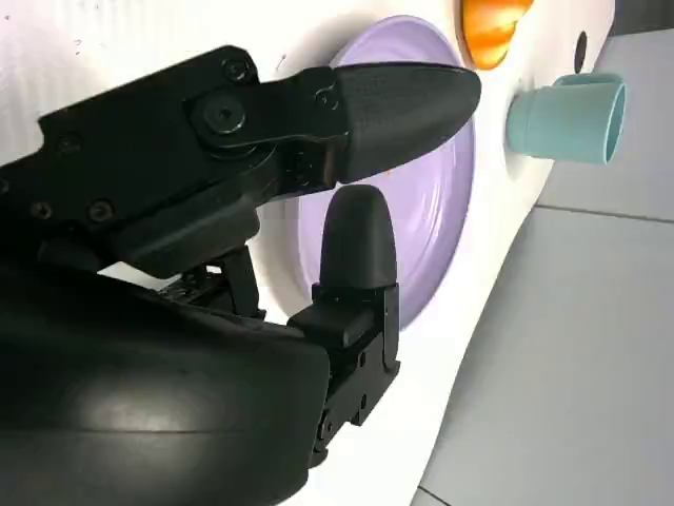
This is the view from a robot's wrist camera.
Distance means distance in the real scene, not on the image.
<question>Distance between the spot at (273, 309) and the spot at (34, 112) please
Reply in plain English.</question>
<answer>The 3D distance between the spot at (273, 309) and the spot at (34, 112) comes to 0.136m.</answer>
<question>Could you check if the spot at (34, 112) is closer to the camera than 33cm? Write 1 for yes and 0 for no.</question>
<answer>1</answer>
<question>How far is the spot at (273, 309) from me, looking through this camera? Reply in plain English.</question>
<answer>Seen from the camera, the spot at (273, 309) lies at a depth of 0.225m.</answer>
